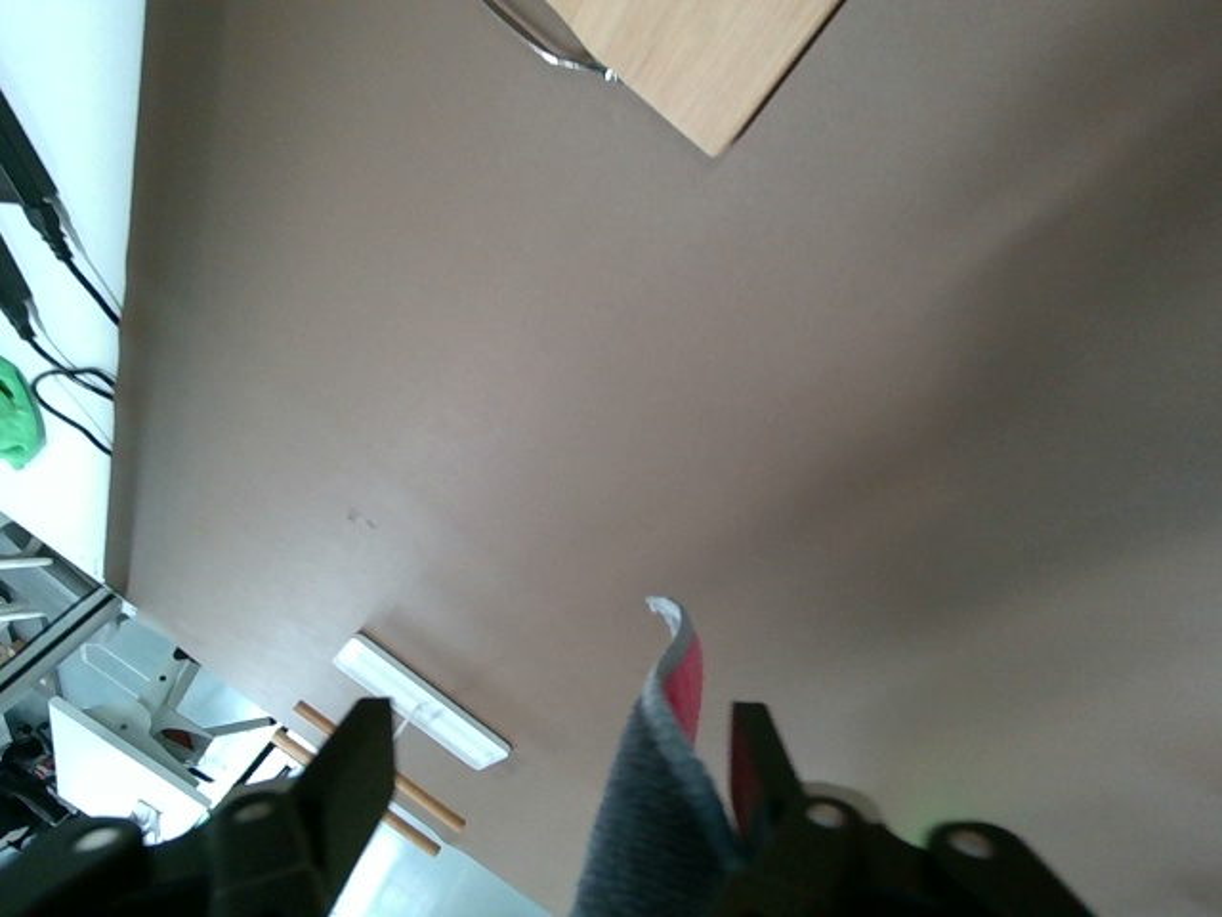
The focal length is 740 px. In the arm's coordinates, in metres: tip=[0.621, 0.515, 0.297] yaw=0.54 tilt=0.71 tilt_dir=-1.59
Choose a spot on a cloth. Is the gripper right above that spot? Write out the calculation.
Cloth: pixel (663, 851)
Going straight down, the gripper lands at: (831, 235)
Error right in the image: about 0.031 m (as if seen from straight overhead; perspective puts the point's pixel left of the landing spot)
Error up in the image: about 0.012 m (as if seen from straight overhead; perspective puts the point's pixel below the landing spot)
Image right, in the arm's axes = (cos(yaw), sin(yaw)) = (cos(0.54), sin(0.54)) = (0.858, 0.514)
Image up, in the arm's axes = (-sin(yaw), cos(yaw)) = (-0.514, 0.858)
Move = error right * image right + error up * image up = 0.031 * (0.858, 0.514) + 0.012 * (-0.514, 0.858) = (0.020, 0.026) m
Goal = tip + move = (0.621, 0.515) + (0.020, 0.026) = (0.641, 0.541) m
Distance to move = sqrt(0.020^2 + 0.026^2) = 0.033 m
Lined up (within 0.02 m)? 0.033 >= 0.02, so no
